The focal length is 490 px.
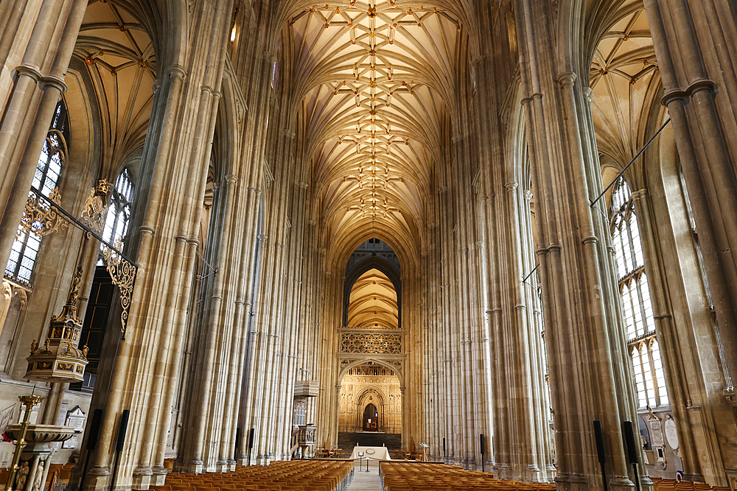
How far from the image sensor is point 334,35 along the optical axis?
2402 centimetres

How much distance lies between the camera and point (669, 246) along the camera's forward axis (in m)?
16.9

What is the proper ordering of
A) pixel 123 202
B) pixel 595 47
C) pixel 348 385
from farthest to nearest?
pixel 348 385 → pixel 123 202 → pixel 595 47

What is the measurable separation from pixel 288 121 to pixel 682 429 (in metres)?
19.7

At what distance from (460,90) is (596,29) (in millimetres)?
11175

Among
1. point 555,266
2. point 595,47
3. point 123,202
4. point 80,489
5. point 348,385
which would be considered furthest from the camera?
point 348,385

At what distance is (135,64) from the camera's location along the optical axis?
17688 millimetres

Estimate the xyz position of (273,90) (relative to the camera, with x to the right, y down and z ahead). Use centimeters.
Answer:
(-413, -679, 2133)

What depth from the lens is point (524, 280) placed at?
14.2 m

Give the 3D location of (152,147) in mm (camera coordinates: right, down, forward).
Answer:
(-4685, -2123, 10586)

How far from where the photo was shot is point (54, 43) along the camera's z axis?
621cm

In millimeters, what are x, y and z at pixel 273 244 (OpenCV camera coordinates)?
(-4119, -64, 21094)

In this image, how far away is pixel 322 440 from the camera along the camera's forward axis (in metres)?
34.5

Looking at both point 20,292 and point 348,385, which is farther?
point 348,385

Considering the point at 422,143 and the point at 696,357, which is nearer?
the point at 696,357

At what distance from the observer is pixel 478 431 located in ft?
59.6

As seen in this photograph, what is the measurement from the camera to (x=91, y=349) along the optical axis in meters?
18.6

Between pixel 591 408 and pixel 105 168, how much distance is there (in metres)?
18.7

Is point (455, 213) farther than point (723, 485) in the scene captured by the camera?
Yes

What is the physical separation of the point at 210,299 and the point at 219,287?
46 cm

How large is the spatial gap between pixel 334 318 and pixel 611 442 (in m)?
32.3

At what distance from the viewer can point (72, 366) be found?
8.02 m

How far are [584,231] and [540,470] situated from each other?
22.8 ft
